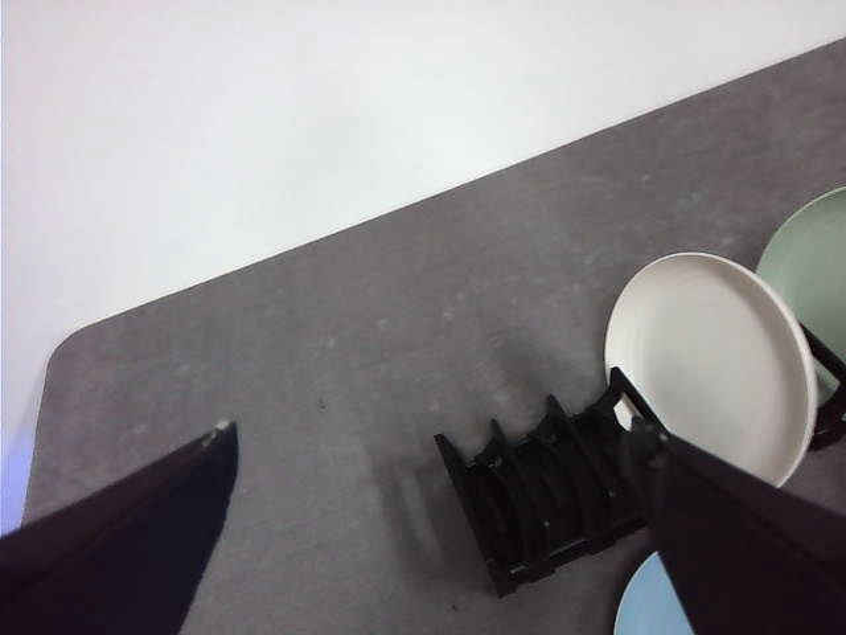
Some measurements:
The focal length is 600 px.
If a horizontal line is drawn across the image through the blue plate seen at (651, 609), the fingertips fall above it.
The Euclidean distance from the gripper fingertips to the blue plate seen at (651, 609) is 2.5 inches.
